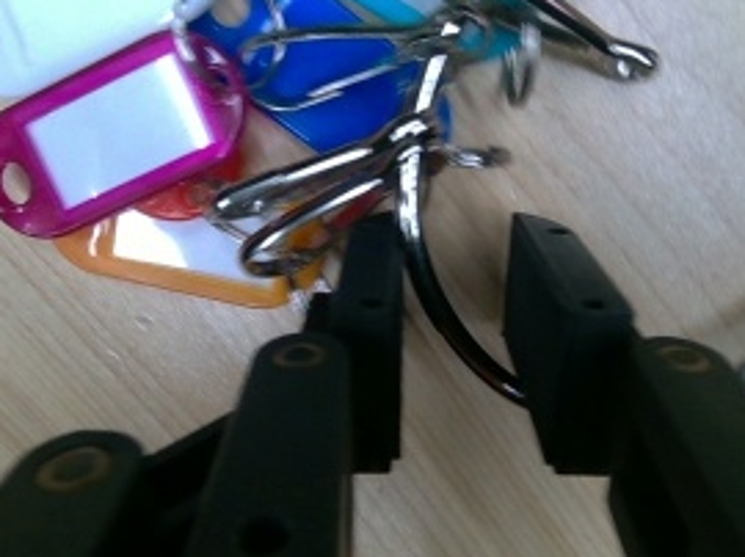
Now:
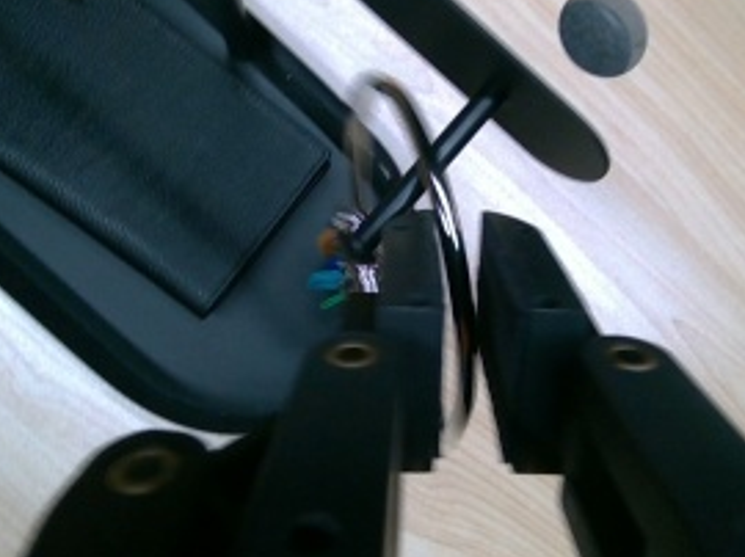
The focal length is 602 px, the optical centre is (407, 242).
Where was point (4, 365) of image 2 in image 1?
out of view
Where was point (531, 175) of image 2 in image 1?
out of view
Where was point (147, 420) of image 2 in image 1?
out of view
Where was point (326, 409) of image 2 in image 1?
on the gripper
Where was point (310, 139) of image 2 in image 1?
out of view
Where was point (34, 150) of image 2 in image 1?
out of view
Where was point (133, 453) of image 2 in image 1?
on the gripper
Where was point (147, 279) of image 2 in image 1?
out of view
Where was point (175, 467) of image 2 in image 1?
on the gripper
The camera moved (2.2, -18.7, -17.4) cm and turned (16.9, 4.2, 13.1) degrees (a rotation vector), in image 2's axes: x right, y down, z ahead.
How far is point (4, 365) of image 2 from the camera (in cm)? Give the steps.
In image 1: out of view, so can't triangulate
Estimated depth ≈ 26.6 cm
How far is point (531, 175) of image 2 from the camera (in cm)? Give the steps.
In image 1: out of view, so can't triangulate
Estimated depth ≈ 30.6 cm
